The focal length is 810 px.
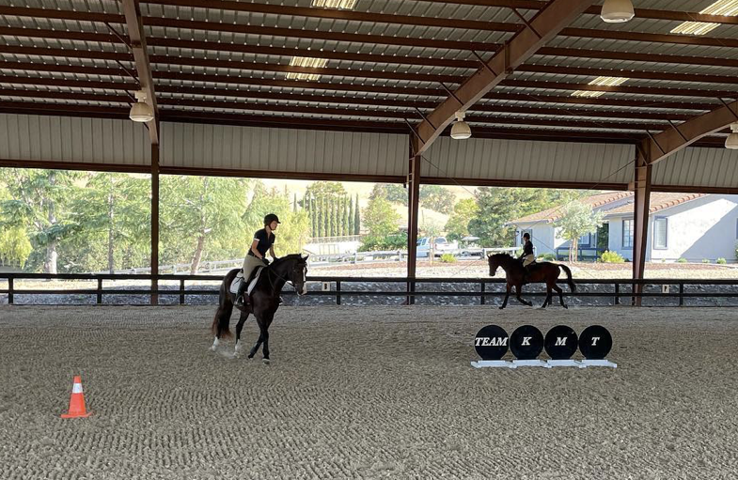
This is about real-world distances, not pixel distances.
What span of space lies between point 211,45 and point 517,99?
6.39m

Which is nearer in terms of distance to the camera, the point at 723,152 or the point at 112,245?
the point at 723,152

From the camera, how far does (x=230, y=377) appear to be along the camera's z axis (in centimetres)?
867

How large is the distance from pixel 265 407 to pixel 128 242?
26.3m

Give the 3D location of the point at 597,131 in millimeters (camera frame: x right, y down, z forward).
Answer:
(5371, -2564, 18599)

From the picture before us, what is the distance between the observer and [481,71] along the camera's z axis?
1405cm

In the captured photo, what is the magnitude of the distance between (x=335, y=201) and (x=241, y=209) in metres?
11.2

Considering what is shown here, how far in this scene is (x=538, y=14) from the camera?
464 inches

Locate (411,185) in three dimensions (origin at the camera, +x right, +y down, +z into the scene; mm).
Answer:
(968, -1242, 18306)

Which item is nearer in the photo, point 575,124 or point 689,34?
point 689,34

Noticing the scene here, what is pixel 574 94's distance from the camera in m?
15.9

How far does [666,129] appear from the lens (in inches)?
720

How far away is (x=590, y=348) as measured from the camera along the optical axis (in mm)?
9495

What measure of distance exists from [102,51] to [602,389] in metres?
10.1

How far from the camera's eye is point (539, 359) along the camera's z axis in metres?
9.69

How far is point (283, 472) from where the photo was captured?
516 cm

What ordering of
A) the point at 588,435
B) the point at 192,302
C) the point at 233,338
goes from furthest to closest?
the point at 192,302 > the point at 233,338 > the point at 588,435

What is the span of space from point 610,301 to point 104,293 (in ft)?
38.8

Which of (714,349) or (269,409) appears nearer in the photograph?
(269,409)

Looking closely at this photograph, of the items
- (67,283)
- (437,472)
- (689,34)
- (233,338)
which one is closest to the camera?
(437,472)

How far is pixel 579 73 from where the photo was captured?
14634 mm

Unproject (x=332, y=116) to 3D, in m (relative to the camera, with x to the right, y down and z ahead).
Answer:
(-0.80, -2.71, 17.77)

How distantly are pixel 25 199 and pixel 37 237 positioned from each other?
1458mm
